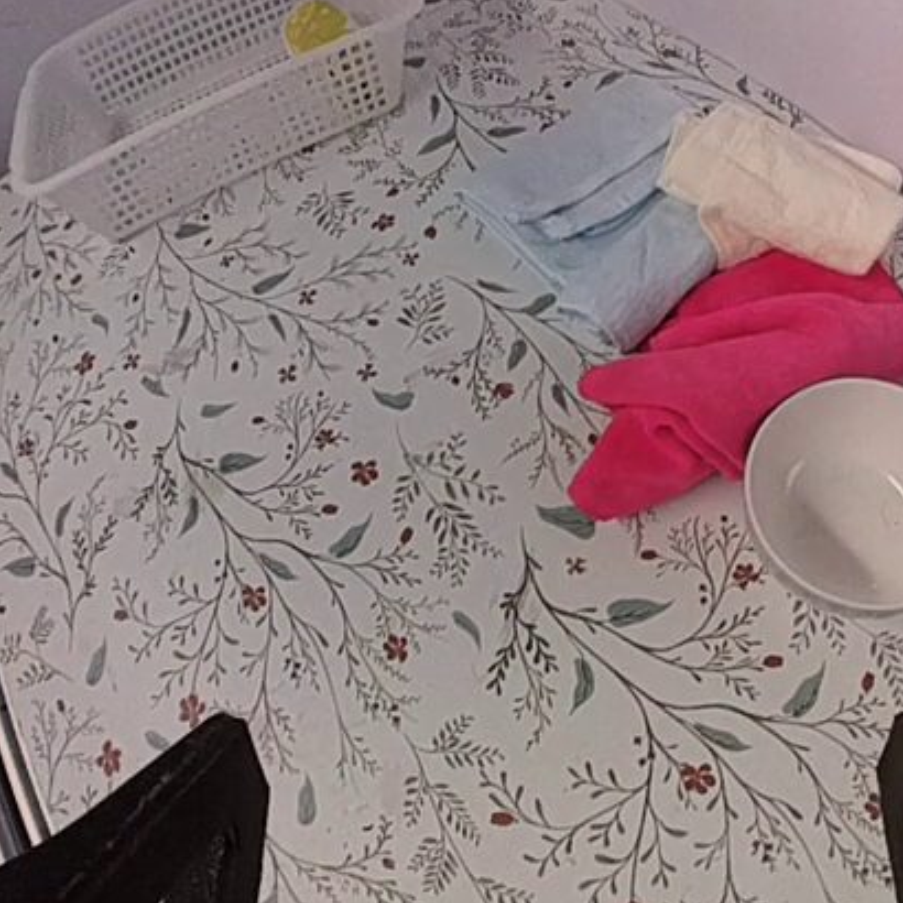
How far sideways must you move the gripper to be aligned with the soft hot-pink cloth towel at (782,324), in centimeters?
right by 11.3cm
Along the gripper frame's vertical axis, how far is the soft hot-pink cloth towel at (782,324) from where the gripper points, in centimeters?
down by 4.8cm
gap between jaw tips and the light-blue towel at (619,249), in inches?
about 14.4in
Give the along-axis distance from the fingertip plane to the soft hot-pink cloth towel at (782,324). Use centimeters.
about 28.7cm
